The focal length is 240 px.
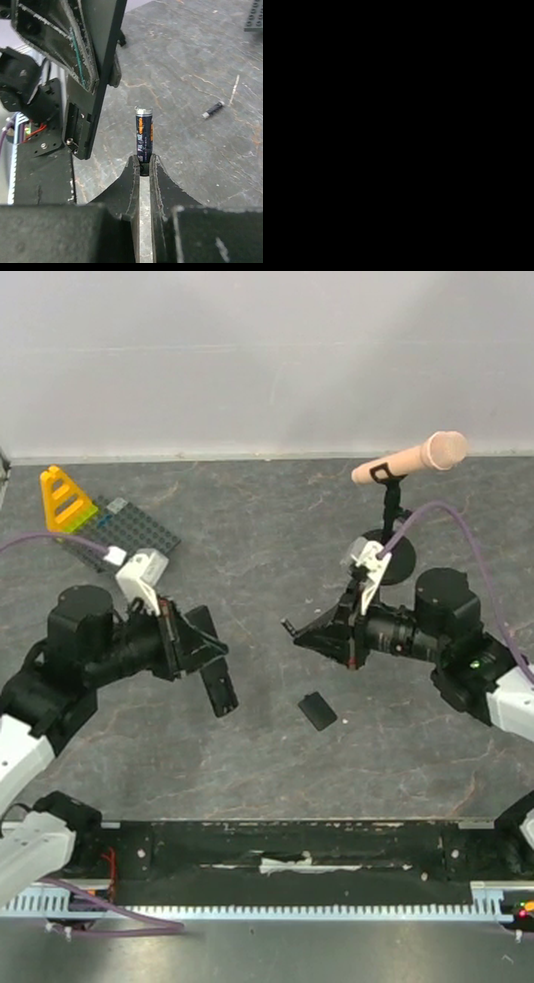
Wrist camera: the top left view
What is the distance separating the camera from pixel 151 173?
0.112 meters

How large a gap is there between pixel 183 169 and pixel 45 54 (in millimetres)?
259

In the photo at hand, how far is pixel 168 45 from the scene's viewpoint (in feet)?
1.711

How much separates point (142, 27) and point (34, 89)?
11.79 inches

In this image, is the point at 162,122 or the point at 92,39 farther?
the point at 162,122

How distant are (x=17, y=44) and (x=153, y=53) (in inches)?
17.09

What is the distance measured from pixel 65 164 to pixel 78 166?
27 millimetres

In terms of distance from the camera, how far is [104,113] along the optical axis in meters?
0.480

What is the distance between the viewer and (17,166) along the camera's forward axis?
1.574 feet

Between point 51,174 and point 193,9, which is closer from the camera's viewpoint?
point 51,174

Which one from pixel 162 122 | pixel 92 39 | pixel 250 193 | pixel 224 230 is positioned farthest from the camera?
pixel 162 122

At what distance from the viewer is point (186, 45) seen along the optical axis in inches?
19.75

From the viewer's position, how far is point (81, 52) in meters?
0.164

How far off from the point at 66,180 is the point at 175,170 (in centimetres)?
19.1

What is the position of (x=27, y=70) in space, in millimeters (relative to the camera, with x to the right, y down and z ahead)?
(-177, -105, 426)

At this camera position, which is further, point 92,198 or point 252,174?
point 92,198

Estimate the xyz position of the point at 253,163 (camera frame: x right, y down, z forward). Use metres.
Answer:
(0.175, 0.046, 0.334)

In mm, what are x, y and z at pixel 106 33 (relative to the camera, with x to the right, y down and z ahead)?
(-16, -62, 155)

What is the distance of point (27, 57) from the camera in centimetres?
43.8

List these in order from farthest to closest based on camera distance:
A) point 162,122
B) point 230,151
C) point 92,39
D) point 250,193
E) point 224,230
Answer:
point 162,122 → point 230,151 → point 250,193 → point 92,39 → point 224,230

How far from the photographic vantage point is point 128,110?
1.523 ft

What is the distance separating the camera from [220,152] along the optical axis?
0.359 metres

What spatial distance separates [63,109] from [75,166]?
0.487ft
